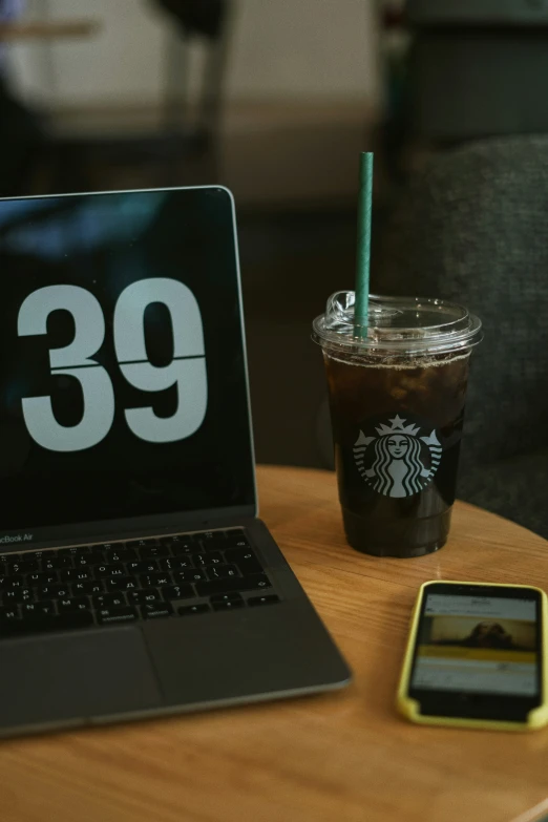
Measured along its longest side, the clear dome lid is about 0.101 metres.
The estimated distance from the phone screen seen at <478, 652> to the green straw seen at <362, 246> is 0.247 metres.
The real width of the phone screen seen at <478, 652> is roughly 0.067 metres.
